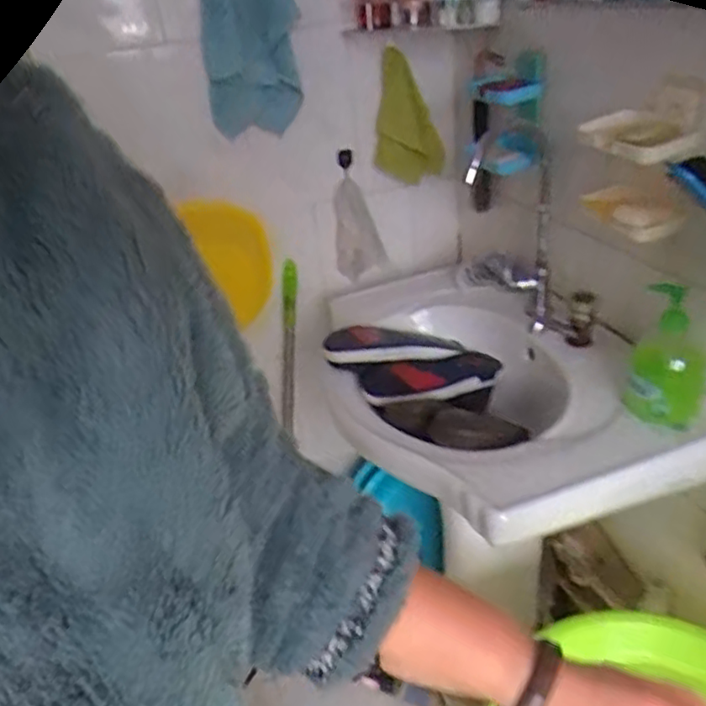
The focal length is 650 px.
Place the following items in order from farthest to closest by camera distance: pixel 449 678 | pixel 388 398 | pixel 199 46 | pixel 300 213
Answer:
pixel 300 213 → pixel 199 46 → pixel 388 398 → pixel 449 678

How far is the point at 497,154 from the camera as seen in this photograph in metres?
1.00

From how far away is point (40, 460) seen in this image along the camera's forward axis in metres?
0.17

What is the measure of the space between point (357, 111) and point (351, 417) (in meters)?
0.55

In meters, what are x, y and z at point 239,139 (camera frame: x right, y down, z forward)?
(-0.186, -0.352, 1.065)

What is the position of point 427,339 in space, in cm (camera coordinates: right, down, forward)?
(11.9, -2.2, 103.4)

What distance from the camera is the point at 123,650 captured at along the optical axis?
17.1cm

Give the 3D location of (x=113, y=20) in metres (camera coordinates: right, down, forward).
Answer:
(-0.369, -0.514, 1.000)

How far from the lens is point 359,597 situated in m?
0.36

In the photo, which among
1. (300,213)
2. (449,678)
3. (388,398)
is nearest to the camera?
(449,678)

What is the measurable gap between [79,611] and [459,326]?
3.061 ft

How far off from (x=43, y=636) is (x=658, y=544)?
0.97 meters

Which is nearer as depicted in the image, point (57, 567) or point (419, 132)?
point (57, 567)

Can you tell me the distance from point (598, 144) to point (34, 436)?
74.6 centimetres

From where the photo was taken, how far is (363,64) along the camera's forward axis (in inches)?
40.85

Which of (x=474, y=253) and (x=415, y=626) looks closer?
(x=415, y=626)

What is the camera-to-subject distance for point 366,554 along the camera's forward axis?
369mm

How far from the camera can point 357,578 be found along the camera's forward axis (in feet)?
1.20

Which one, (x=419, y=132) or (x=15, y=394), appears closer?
(x=15, y=394)

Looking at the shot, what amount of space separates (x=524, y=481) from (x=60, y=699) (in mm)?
618

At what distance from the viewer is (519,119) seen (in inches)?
36.59

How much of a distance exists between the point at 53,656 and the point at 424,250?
1106mm

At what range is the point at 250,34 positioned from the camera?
96.4cm
